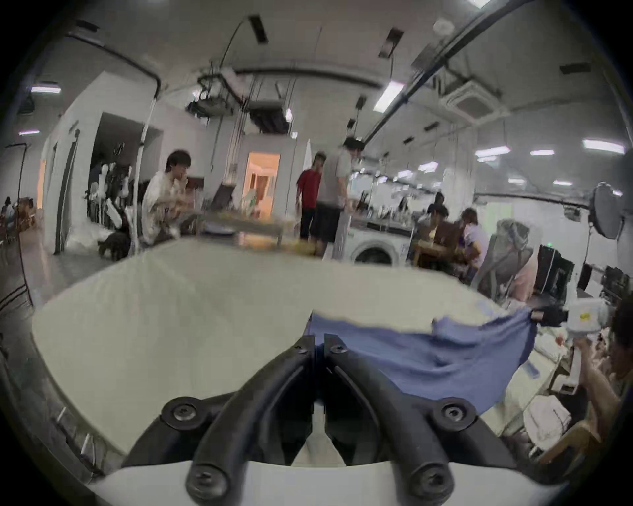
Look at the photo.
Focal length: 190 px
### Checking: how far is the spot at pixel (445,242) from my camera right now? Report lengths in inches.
59

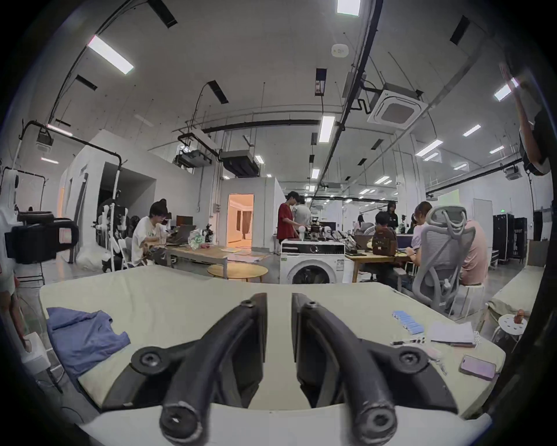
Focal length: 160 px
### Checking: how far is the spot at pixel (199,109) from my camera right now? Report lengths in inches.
186

